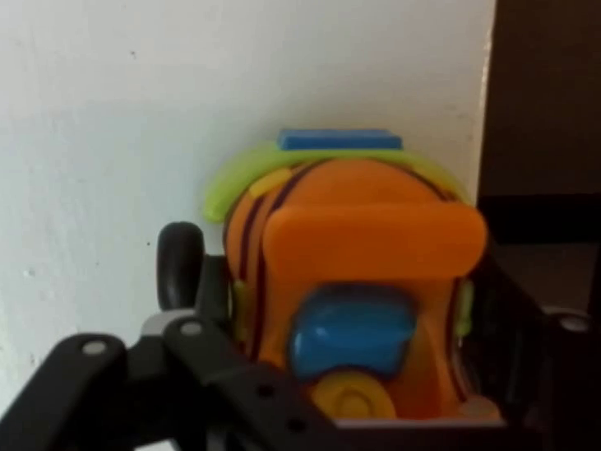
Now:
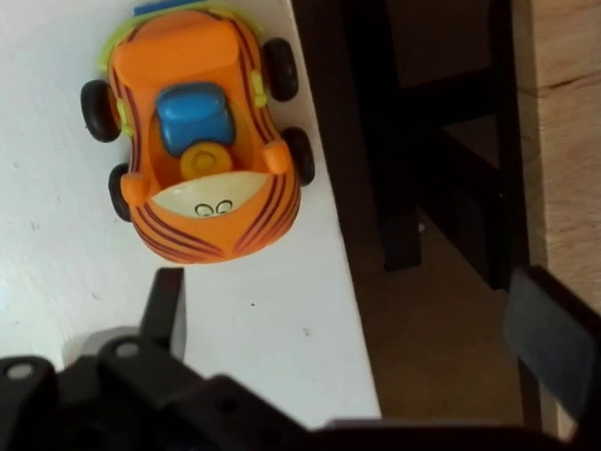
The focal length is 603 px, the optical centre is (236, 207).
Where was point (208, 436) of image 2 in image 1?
on the gripper
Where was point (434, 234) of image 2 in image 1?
hidden
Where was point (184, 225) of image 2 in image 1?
out of view
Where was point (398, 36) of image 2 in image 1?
hidden
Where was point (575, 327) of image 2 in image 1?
on the gripper
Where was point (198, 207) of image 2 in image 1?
out of view
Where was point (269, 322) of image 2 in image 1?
out of view
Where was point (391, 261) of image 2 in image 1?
hidden
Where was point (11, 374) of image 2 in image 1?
on the gripper
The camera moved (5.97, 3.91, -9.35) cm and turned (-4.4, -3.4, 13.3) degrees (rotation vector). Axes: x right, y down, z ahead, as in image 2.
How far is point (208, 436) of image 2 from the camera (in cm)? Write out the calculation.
Same point in image 1: it moves with the camera, so can't triangulate
Depth ≈ 8.5 cm
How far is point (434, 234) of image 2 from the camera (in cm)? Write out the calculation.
Same point in image 1: hidden, so can't triangulate
Depth ≈ 119.1 cm
